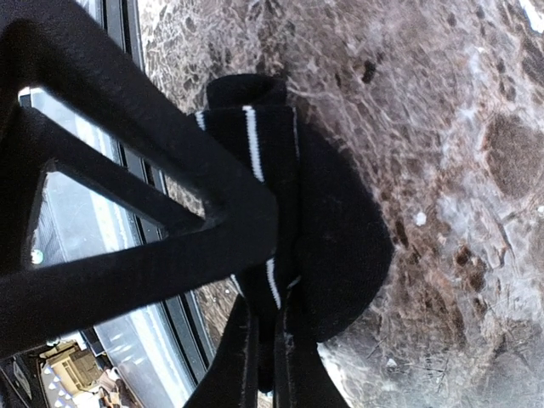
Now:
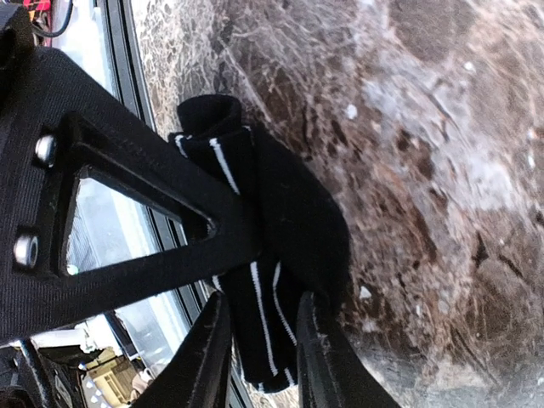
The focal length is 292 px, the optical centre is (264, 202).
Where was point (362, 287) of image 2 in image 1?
[390, 359]
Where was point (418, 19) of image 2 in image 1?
[512, 152]
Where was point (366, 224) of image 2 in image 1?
[408, 315]
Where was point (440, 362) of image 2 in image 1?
out of view
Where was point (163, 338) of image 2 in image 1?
[149, 356]
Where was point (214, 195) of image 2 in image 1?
moved
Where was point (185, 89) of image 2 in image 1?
hidden
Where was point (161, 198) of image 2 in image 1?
moved
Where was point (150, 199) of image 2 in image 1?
moved
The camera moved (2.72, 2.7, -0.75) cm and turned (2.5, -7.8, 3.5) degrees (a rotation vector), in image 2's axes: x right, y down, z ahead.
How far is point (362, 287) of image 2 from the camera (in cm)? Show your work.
In image 1: (390, 359)
Lens distortion: too large to triangulate
Depth ≈ 7.7 cm
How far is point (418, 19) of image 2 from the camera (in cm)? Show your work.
In image 1: (512, 152)
Lens distortion: too large to triangulate
Depth ≈ 4.9 cm
